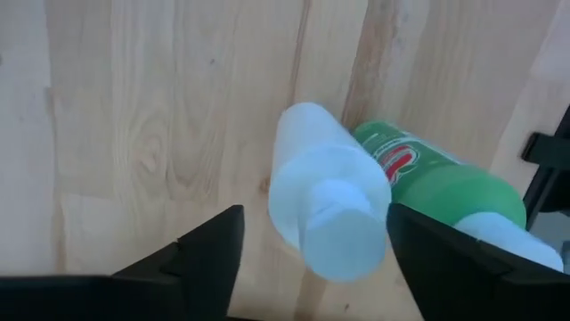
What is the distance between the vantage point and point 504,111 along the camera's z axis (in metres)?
0.244

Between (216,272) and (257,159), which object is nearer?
(216,272)

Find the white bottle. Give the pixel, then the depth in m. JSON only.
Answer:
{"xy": [325, 205], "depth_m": 0.099}

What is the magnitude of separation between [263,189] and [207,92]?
0.318ft

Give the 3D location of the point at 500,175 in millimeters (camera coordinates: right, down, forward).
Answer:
(197, 11, 264)

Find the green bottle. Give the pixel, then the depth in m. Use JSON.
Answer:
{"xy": [427, 178], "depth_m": 0.125}

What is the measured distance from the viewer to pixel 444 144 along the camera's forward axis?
0.253 meters

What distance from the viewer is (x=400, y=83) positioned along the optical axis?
235 millimetres

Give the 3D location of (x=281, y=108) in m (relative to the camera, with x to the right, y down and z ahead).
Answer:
(-0.005, -0.046, 0.240)

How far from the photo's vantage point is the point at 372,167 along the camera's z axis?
11.7 centimetres

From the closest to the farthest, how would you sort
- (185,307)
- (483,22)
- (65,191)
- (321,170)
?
1. (185,307)
2. (321,170)
3. (483,22)
4. (65,191)

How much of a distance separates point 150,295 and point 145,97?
22.3 cm

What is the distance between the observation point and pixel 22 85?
0.756ft

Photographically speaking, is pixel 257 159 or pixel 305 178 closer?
pixel 305 178

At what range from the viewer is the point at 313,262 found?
3.87 inches

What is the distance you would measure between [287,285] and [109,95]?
244 millimetres

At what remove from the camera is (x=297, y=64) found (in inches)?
9.02

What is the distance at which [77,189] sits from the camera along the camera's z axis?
0.261 meters

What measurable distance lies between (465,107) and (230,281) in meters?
0.243
